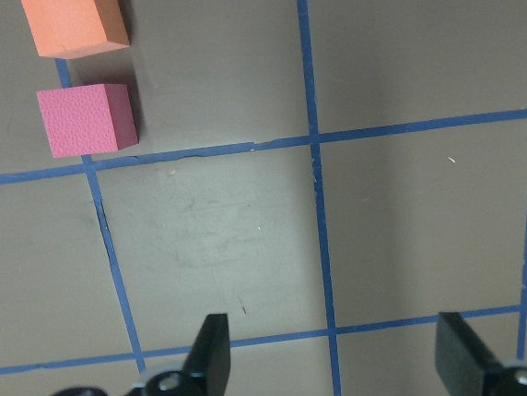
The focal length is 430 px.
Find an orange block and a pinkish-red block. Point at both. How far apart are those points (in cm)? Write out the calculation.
Orange block: pixel (68, 28), depth: about 36.1 cm
Pinkish-red block: pixel (87, 119), depth: about 38.4 cm
Difference across the image: about 7.2 cm
Depth difference = 38.4 - 36.1 = 2.3 cm
Total distance = sqrt(difference across the image^2 + depth difference^2) = sqrt(7.2^2 + 2.3^2) = 7.6 cm
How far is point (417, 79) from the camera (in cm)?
44.2
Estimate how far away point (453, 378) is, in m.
0.133
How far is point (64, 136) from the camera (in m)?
0.387
